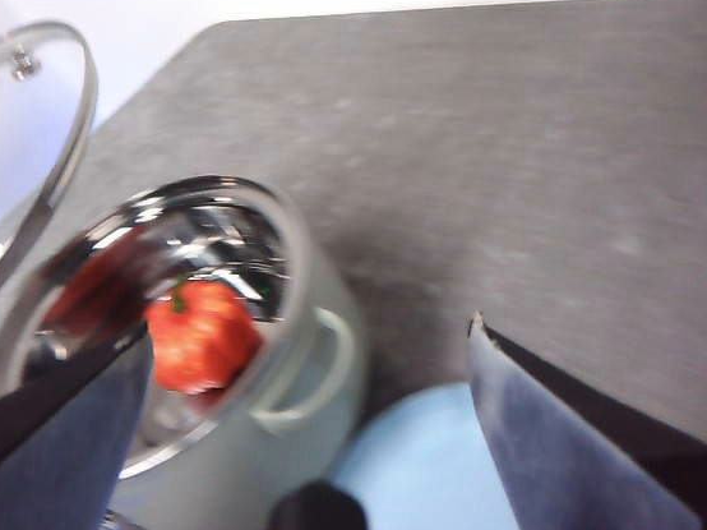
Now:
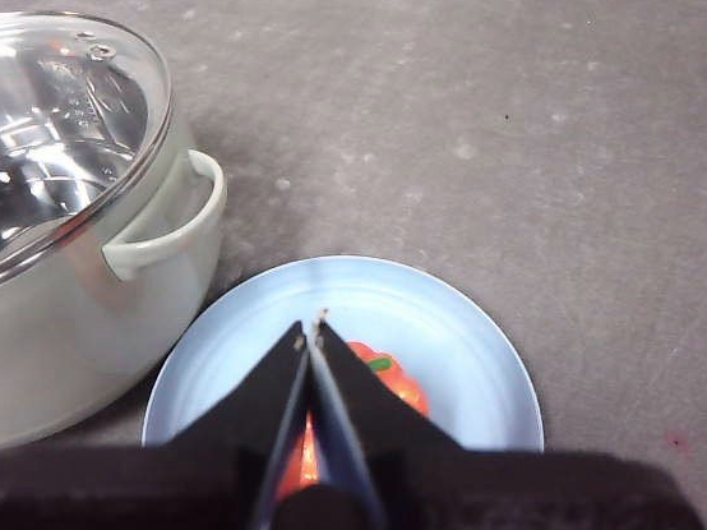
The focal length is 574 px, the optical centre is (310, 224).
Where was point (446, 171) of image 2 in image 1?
[606, 271]
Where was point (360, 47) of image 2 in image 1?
[510, 124]
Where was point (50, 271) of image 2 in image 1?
[219, 443]
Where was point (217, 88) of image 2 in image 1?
[369, 184]
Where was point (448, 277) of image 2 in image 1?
hidden
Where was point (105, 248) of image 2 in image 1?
[260, 417]
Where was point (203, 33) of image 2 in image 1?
[356, 124]
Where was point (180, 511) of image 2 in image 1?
on the gripper
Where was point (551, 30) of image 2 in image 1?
out of view
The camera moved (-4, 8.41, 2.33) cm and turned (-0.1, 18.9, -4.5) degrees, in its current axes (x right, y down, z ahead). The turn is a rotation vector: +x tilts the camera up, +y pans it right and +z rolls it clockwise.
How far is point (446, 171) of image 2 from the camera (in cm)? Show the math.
Same point in image 1: (606, 271)
Lens distortion: small
With the camera's turn undone = (606, 271) rotated by (0.1, -18.9, 4.5) degrees = (391, 279)
Parallax in y = 279 - 171 = 108 px
Pixels from centre = 279 - 224 = 55 px
Depth = (focal length * move down - pixels from centre * move ahead) / parallax = (574 * 8.41 - 55 * 2.33) / 108 = (4827.34 - 128.15) / 108 = 4699.19 / 108 = 43.5 cm
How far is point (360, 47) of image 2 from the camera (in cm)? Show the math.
Same point in image 1: (510, 124)
Lens distortion: small
With the camera's turn undone = (510, 124) rotated by (0.1, -18.9, 4.5) degrees = (320, 137)
Parallax in y = 137 - 47 = 90 px
Pixels from centre = 137 - 224 = -87 px
Depth = (focal length * move down - pixels from centre * move ahead) / parallax = (574 * 8.41 - (-87) * 2.33) / 90 = (4827.34 - (-202.71)) / 90 = 5030.05 / 90 = 55.9 cm
